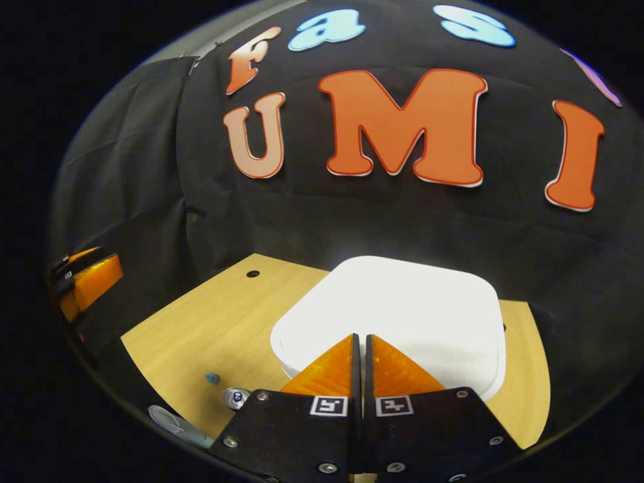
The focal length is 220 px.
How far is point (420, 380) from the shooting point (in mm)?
75

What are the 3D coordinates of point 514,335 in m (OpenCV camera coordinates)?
(0.464, 0.269, 0.317)

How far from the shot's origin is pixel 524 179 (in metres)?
0.25

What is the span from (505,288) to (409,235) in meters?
0.32

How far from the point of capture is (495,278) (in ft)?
1.30

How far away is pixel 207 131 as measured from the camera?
58.8cm

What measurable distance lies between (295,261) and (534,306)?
0.82 meters

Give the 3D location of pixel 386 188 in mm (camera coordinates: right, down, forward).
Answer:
(133, -131, 432)

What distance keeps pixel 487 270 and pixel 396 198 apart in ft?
0.99

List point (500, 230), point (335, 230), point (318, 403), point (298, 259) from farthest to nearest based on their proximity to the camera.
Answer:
1. point (298, 259)
2. point (335, 230)
3. point (500, 230)
4. point (318, 403)

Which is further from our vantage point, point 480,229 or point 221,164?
point 221,164

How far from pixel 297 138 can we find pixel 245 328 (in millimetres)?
555

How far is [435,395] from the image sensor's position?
0.181 ft

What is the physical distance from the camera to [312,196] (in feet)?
1.81

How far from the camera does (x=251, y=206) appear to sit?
712mm

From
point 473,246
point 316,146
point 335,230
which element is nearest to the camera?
point 473,246

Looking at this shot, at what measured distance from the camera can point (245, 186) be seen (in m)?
0.67

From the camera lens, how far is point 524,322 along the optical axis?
1.114 feet

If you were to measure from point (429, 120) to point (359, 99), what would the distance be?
0.15 metres

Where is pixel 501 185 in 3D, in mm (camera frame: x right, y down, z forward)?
(330, -128, 287)

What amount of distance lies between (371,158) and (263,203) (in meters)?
0.39

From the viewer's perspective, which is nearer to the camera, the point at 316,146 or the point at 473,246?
the point at 473,246

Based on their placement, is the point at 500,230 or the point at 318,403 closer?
the point at 318,403
